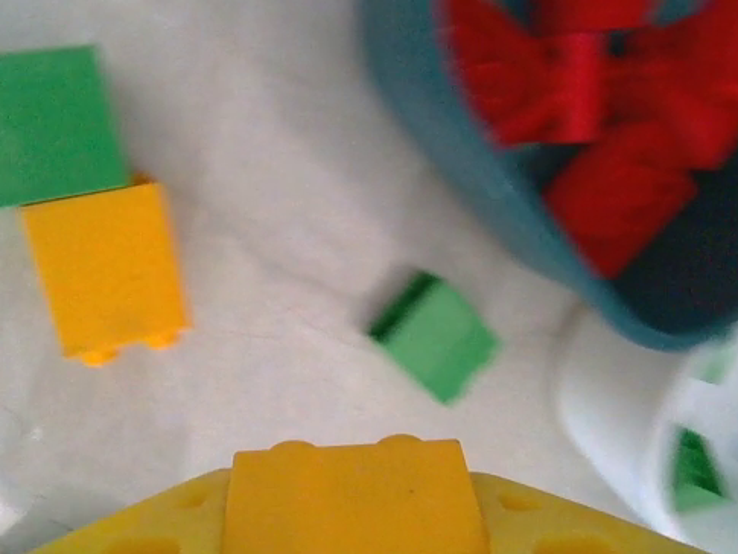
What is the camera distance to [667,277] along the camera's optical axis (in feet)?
0.69

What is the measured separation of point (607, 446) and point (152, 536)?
0.19 metres

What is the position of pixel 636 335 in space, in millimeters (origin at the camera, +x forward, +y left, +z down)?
(170, -76, 17)

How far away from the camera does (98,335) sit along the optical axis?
14.3cm

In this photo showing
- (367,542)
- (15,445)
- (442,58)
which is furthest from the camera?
(15,445)

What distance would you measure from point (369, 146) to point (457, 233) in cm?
4.7

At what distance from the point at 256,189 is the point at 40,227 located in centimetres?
6.6

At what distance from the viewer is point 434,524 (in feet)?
0.23

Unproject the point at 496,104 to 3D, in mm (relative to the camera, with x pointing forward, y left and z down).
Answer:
(180, -38, -52)

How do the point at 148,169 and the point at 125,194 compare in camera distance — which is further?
the point at 148,169

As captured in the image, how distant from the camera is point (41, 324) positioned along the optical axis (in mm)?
166

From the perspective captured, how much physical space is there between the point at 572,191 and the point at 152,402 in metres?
0.16

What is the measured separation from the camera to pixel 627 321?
167 mm

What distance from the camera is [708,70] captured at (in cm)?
18.4

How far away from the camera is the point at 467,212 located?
0.22 metres

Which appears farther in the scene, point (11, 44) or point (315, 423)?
point (315, 423)

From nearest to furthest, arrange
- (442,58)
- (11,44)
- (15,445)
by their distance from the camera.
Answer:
1. (442,58)
2. (11,44)
3. (15,445)

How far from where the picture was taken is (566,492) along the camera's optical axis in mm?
275

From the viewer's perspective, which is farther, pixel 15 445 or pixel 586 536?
pixel 15 445

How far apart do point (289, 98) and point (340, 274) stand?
0.06 m

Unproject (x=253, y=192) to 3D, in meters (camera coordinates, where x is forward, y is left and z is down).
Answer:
(0.182, 0.035, -0.026)

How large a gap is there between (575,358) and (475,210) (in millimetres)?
79

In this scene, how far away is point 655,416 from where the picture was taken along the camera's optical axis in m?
0.20
